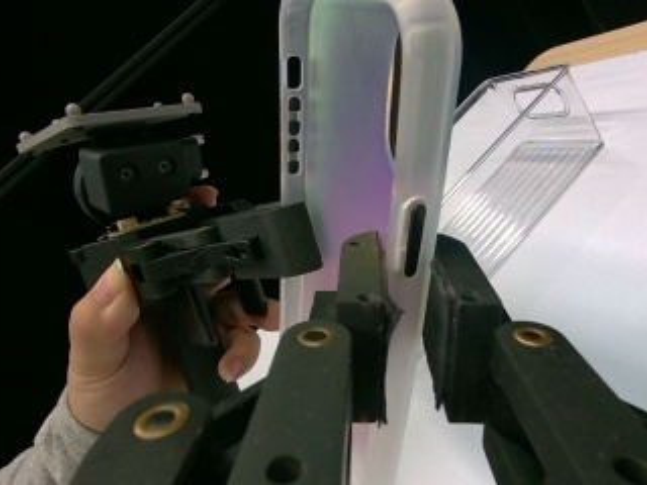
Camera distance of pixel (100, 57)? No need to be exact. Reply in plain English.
The range from the camera to pixel (100, 57) is 778 mm.
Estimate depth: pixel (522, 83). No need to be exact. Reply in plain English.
Pixel (522, 83) sits 342 mm from the camera.
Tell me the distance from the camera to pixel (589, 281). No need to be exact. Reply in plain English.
The distance between the camera and pixel (589, 281) comes out to 247 mm.
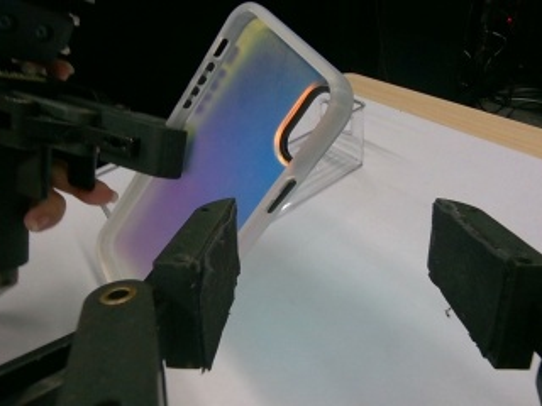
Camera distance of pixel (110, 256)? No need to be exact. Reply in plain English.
The range from the camera to pixel (110, 256) is 209 mm.
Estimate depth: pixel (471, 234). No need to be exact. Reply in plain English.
Pixel (471, 234) sits 67 mm from the camera.
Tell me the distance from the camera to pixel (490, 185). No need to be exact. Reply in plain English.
The distance between the camera and pixel (490, 185) comes out to 343 mm.
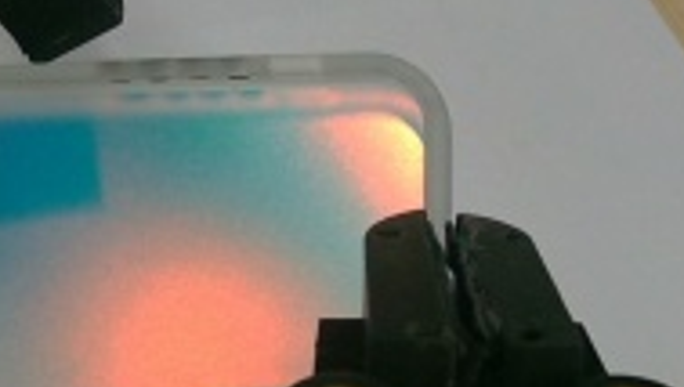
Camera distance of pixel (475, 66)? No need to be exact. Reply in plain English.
The range from the camera to pixel (475, 66) is 327 mm.
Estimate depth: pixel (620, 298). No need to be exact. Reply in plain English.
Pixel (620, 298) sits 299 mm from the camera.
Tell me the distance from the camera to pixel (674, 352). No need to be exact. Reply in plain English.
The distance between the camera and pixel (674, 352) comes out to 297 mm.
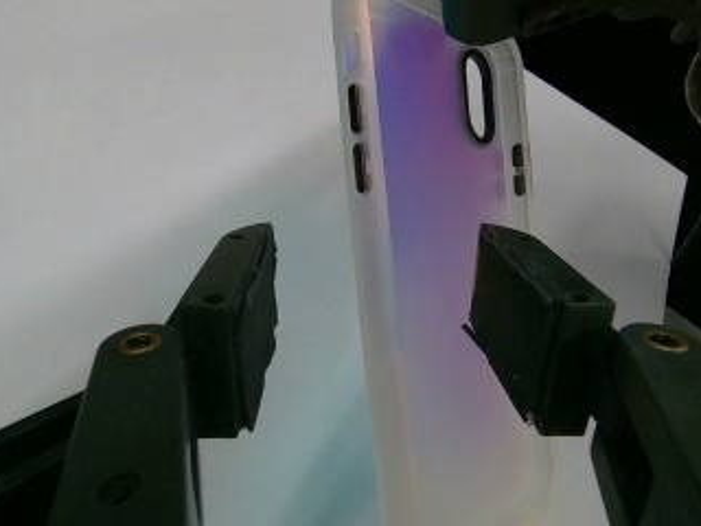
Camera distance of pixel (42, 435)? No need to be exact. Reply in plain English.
The range from the camera to pixel (42, 435) is 66 mm.
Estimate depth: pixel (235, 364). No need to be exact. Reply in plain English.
Pixel (235, 364) sits 77 mm from the camera.
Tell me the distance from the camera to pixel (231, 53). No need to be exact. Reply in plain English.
The distance between the camera and pixel (231, 53) comes out to 306 mm.
